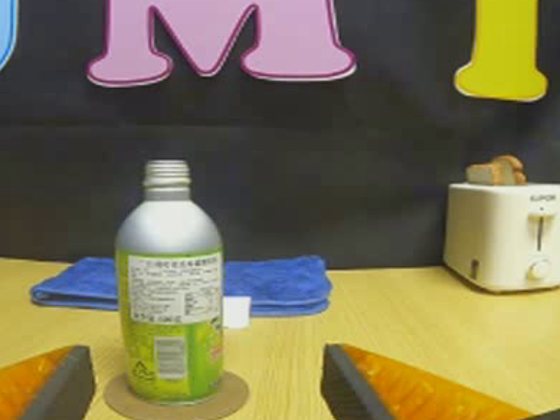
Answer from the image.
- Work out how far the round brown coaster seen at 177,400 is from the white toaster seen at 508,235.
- 0.400 meters.
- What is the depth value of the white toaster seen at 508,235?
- 0.476 meters.
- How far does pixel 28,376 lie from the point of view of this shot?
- 0.113 meters.
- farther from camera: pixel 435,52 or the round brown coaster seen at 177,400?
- Pixel 435,52.
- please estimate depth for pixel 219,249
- 0.280 meters.
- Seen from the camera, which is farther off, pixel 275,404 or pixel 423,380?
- Pixel 275,404.
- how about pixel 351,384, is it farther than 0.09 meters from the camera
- Yes.
